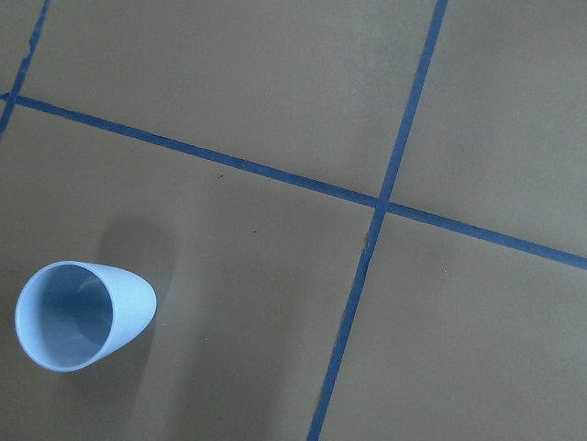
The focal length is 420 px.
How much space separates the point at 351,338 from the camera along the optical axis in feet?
1.29

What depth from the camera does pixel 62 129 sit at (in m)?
0.44

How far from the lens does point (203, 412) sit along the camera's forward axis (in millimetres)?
394

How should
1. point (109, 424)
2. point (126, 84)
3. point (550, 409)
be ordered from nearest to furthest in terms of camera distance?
1. point (550, 409)
2. point (109, 424)
3. point (126, 84)

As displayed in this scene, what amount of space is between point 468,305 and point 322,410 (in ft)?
0.54

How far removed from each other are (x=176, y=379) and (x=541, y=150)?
1.330 feet

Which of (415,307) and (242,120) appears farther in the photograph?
(242,120)

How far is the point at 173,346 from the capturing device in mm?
403

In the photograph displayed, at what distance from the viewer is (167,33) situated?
439 millimetres

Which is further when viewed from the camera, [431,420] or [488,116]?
[488,116]

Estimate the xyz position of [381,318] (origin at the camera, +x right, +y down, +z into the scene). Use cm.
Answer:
(8.0, 9.2, 39.2)

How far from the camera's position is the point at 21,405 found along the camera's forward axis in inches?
16.04

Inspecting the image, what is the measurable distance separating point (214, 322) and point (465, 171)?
0.28 metres

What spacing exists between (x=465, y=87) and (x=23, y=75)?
17.86 inches

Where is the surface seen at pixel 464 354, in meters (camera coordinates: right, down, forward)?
(0.154, 0.122, 0.383)

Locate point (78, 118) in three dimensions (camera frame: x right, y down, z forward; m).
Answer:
(-0.222, -0.104, 0.436)

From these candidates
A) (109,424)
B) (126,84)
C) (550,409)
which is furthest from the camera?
(126,84)

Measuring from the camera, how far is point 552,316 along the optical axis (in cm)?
38.1

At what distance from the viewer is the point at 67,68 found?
1.454ft

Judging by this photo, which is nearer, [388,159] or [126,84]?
[388,159]

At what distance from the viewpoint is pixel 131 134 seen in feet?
1.41

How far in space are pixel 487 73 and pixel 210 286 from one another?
0.34 meters

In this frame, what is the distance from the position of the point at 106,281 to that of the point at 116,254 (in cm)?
11.5
